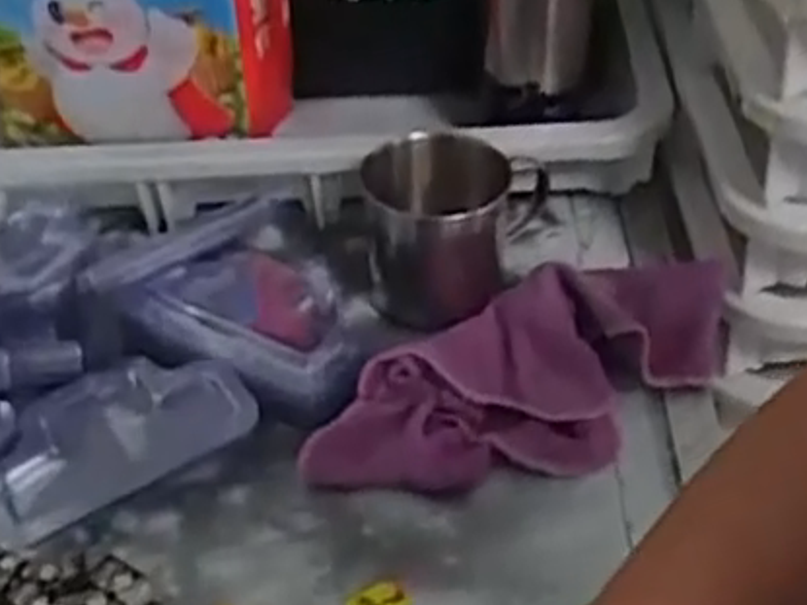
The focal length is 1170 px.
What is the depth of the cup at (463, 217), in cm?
65.9
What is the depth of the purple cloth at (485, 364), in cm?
59.1
